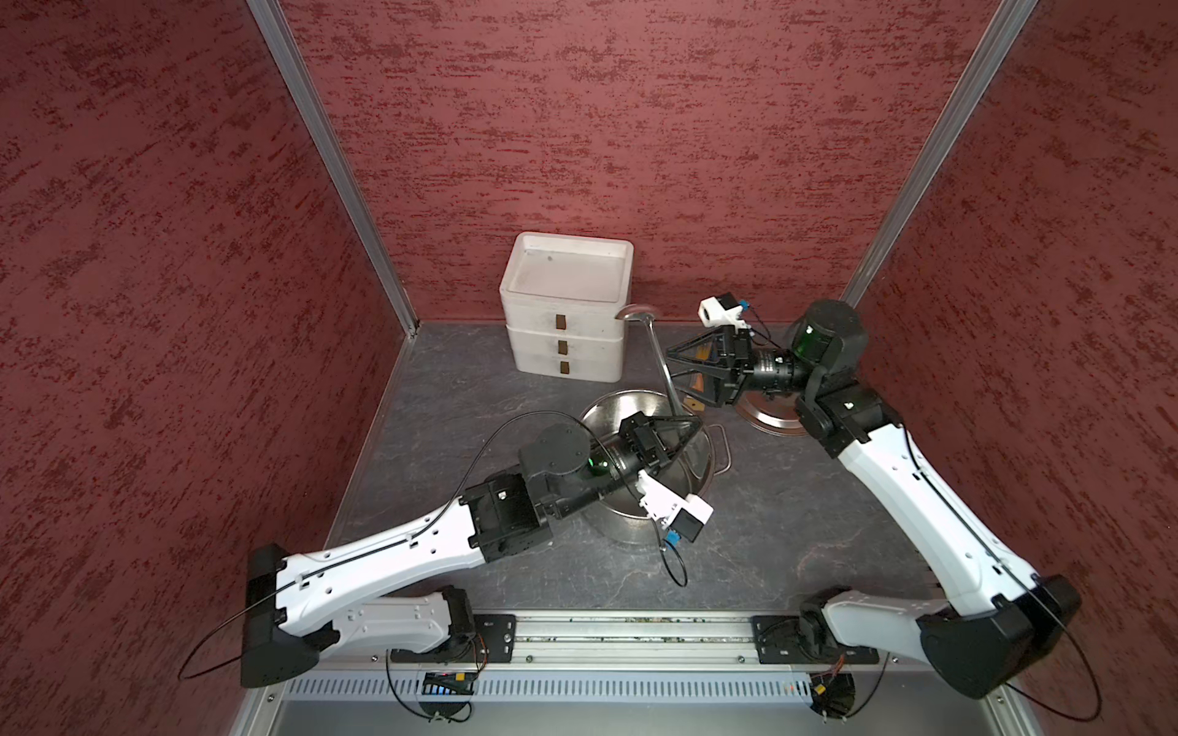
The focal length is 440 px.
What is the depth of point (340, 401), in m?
0.950
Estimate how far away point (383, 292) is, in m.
1.141
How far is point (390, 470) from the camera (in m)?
0.964
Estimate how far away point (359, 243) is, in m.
1.028
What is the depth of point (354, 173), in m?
0.940
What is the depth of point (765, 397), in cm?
56.4
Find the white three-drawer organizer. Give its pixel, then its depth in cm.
(563, 298), 94.3 cm
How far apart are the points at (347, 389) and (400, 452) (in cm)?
18.0
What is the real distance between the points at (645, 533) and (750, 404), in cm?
41.7
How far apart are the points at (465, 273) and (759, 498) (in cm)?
88.0
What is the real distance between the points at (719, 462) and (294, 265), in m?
0.844
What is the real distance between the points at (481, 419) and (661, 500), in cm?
64.7
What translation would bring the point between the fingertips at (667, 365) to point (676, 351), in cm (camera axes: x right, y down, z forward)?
0.7, -1.8, -3.2
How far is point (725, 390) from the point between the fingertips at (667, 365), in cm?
8.0
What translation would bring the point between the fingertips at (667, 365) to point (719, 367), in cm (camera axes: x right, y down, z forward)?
5.3, 0.2, -6.0
